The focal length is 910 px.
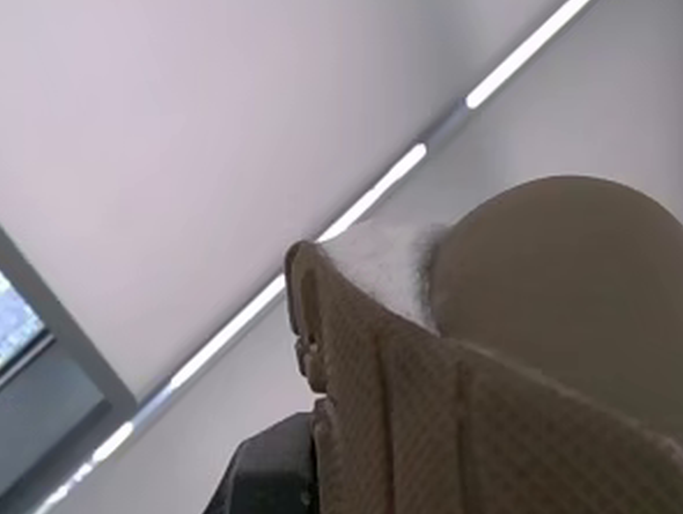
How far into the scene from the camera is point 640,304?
6.8cm

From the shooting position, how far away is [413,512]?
0.060 m

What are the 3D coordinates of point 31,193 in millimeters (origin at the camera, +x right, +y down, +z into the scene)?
(-329, -67, 978)

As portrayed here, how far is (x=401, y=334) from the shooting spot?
0.065 m

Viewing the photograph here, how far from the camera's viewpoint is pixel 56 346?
1.103 m

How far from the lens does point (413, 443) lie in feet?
0.200

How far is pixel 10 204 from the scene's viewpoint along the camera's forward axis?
3.168ft

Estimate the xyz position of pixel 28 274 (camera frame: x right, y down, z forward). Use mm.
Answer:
(-341, 19, 997)

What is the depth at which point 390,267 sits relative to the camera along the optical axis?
0.251 feet

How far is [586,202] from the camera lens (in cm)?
7.6

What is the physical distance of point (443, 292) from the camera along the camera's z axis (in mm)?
72

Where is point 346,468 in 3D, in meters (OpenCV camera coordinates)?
(0.000, 0.016, 0.066)
